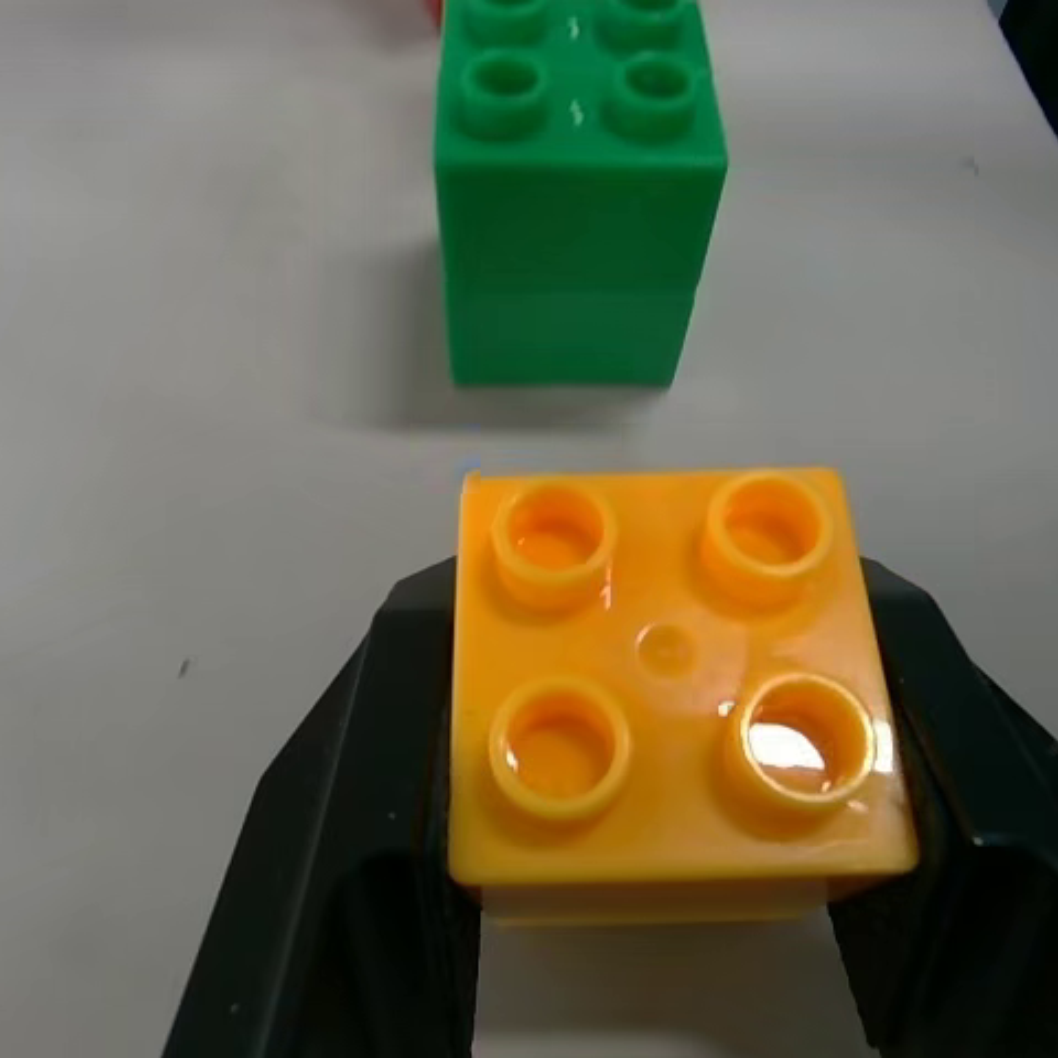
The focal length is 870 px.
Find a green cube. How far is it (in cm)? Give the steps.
Position in the image: (574, 192)
Endpoints: (437, 195), (719, 195)
Span in the image = 719 − 437 = 282 px
True span ≈ 3.0 cm
Depth = focal length × true span / span in the image = 870 × 3.0 / 282 = 9.3 cm
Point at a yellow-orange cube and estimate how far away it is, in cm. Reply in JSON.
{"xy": [666, 682], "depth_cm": 6.8}
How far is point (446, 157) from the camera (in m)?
0.09
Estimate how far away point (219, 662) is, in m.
0.10
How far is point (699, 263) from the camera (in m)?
0.10
